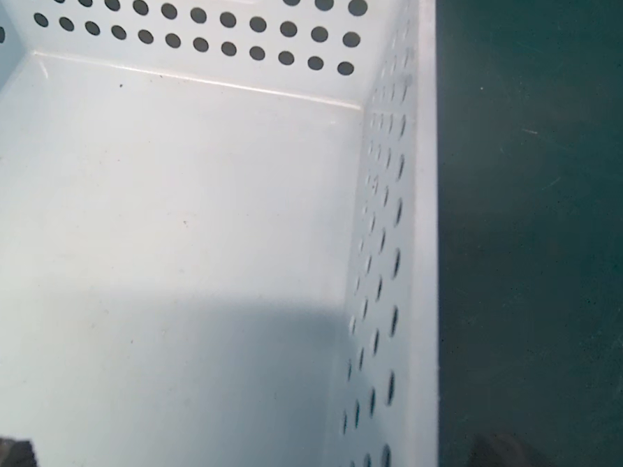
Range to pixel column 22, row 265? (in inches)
About 7.4 in
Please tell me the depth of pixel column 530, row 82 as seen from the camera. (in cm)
About 28.1 cm
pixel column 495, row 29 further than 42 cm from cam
No
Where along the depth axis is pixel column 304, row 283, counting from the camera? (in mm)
About 203 mm
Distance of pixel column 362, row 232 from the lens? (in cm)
About 19.1 cm
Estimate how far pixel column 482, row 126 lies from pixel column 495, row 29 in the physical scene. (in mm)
About 82 mm
